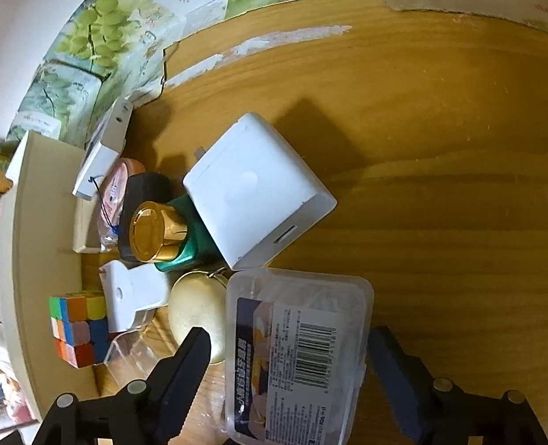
Tell me how far into the scene the point at <215, 289> sits, measured from the camera.
132 millimeters
Tell me how far into the scene the point at <74, 234> sits, measured from the camera.
208 millimeters
Tell me how far into the scene the point at <339, 393> sits, measured from the camera.
85 millimeters
Tell me how far into the scene the point at <517, 272> sits, measured from the camera.
80 millimeters
Tell me how far into the scene the point at <224, 117> sits, measured from the camera.
164 millimeters
Tell me how far into the scene the point at <385, 411> sits, measured from the camera.
104 millimeters
Would you say the point at <389, 434> sits under 230 millimeters away from the camera? Answer yes or no.
yes
I'd like to know the distance between the point at <517, 272> and the point at <385, 411>.
93 millimeters
